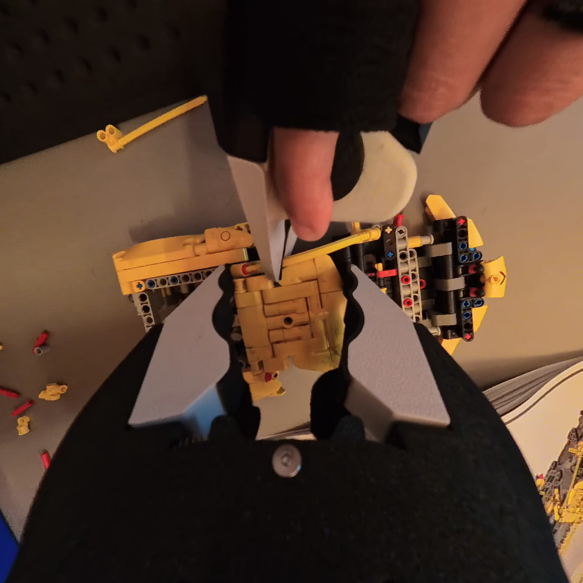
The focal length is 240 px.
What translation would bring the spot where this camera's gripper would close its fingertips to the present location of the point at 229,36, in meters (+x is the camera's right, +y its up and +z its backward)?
(-0.013, 0.041, 0.098)

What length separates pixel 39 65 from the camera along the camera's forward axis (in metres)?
0.166

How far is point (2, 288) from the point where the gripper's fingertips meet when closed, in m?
0.264

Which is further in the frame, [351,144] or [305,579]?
[351,144]

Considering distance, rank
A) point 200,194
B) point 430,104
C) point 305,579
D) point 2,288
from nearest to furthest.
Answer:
point 305,579 → point 430,104 → point 200,194 → point 2,288

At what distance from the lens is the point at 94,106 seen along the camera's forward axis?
0.174m

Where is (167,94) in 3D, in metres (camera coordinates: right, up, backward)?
(-0.088, 0.140, -0.174)

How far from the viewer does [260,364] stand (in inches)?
5.75

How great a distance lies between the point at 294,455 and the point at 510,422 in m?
0.195

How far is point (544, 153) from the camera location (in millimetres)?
171

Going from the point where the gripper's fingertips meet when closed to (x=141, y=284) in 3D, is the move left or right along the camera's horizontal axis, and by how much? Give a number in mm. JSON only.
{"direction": "left", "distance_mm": 97}

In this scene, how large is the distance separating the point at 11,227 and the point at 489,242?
1.271 feet

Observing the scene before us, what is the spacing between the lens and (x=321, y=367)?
14.3 cm

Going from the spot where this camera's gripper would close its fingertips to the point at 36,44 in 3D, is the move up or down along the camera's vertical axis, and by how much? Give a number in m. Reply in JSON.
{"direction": "up", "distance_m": 0.150}

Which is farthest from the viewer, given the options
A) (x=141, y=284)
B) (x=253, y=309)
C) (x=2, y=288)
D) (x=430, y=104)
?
(x=2, y=288)

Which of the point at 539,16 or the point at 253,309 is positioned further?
the point at 253,309

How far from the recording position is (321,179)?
2.89 inches

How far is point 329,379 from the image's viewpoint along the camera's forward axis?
0.553 feet

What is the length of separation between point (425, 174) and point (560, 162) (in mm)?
91

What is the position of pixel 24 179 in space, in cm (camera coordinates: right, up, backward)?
(-21.9, 9.1, -20.0)

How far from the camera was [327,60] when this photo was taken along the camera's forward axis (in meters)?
0.050

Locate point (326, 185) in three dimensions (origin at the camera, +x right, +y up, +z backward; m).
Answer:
(0.011, 0.033, -0.076)

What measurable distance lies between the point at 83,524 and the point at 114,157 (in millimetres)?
233

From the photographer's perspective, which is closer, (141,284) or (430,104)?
(430,104)

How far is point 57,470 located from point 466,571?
0.254 ft

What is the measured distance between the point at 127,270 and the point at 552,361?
32.2 centimetres

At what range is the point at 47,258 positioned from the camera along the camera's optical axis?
0.210 meters
